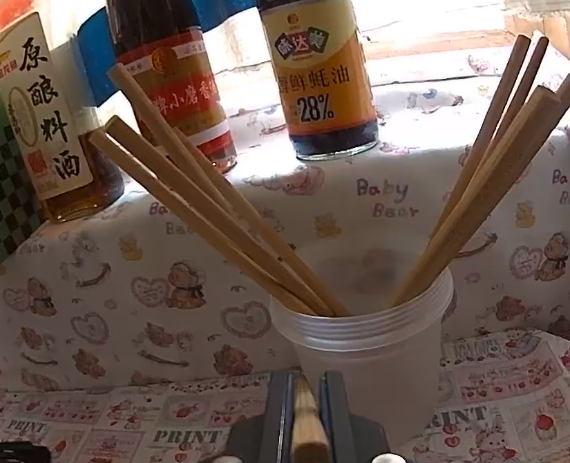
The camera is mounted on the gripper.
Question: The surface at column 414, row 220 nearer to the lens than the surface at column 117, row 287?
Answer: Yes.

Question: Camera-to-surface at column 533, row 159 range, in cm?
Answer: 22.9 centimetres.

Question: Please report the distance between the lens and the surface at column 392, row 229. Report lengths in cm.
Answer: 25.4 centimetres.

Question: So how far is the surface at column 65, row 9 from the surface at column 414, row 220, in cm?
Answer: 29.8 centimetres.

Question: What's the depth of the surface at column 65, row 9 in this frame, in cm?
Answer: 26.1 centimetres.

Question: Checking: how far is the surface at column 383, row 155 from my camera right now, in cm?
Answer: 24.6 centimetres.

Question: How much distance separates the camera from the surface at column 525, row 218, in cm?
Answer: 24.6 centimetres.

